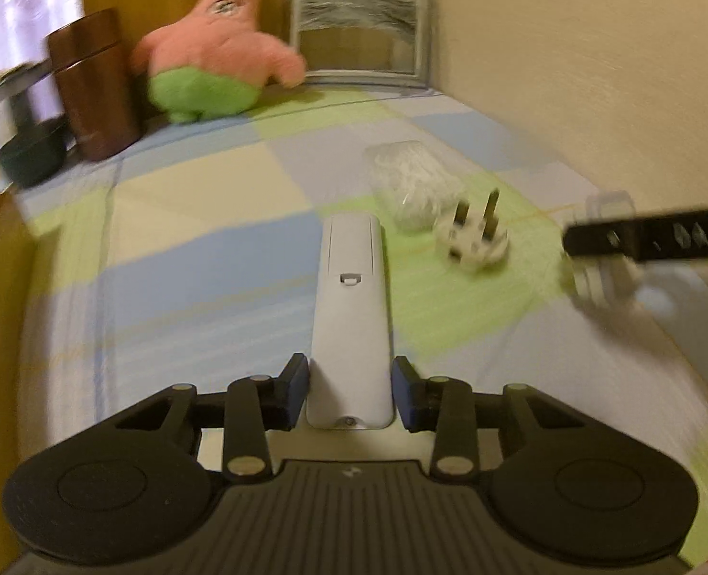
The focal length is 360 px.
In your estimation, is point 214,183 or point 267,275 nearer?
point 267,275

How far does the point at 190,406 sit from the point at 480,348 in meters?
0.15

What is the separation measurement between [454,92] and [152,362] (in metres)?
0.51

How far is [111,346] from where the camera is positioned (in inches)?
7.04

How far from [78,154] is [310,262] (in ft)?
1.41

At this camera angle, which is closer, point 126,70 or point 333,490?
point 333,490

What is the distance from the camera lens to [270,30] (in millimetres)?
422

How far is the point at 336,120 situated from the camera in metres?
0.39

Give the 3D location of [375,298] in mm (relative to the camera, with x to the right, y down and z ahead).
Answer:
(11, 5, 183)

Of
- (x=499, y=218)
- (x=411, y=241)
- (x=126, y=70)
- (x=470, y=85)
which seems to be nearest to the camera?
(x=411, y=241)

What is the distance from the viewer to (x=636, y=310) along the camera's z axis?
199 millimetres

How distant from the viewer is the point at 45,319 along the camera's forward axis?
189 mm

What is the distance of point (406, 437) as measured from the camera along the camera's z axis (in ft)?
0.48

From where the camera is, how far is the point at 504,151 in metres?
0.35

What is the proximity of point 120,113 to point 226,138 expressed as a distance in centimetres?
15.8

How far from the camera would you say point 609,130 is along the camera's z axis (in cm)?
27.1

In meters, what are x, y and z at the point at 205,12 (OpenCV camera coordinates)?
(-0.187, -0.345, 0.321)
